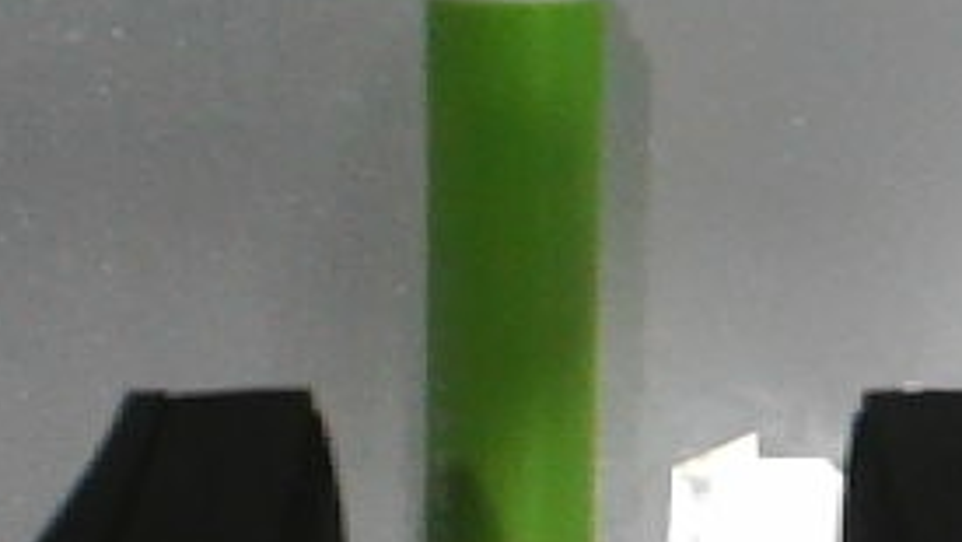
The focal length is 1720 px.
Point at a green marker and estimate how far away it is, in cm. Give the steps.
Location: (515, 15)
Opposite edges: (432, 435), (596, 435)
Size in pixels = 596 - 432 = 164 px
True size ≈ 1.4 cm
Depth = focal length * true size / size in pixels = 1720 * 1.4 / 164 = 14.7 cm
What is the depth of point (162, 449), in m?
0.103
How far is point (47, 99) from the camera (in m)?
0.154
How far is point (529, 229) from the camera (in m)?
0.144
